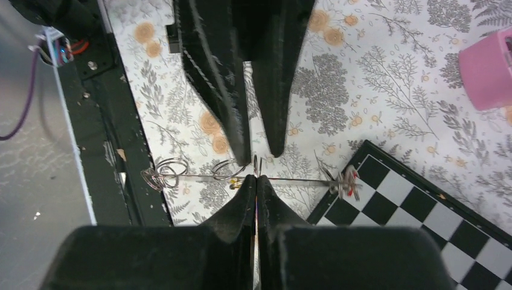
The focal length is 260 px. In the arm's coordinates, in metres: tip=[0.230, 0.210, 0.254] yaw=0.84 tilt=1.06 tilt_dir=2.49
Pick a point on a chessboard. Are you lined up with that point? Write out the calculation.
Chessboard: at (402, 202)
Where the gripper would land, going straight down: (284, 189)
Offset right in the image ~ 0.158 m
Offset up in the image ~ -0.019 m
Image right, in the arm's axes = (cos(yaw), sin(yaw)) = (cos(0.84), sin(0.84)) = (0.667, 0.745)
Image up, in the arm's axes = (-sin(yaw), cos(yaw)) = (-0.745, 0.667)
Move = offset right * image right + offset up * image up = 0.158 * (0.667, 0.745) + (-0.019) * (-0.745, 0.667) = (0.120, 0.105) m
Target = tip + move = (0.230, 0.210) + (0.120, 0.105) = (0.350, 0.315) m
Length of the move = sqrt(0.120**2 + 0.105**2) = 0.159 m
Lined up (within 0.02 m)? 0.159 >= 0.02, so no
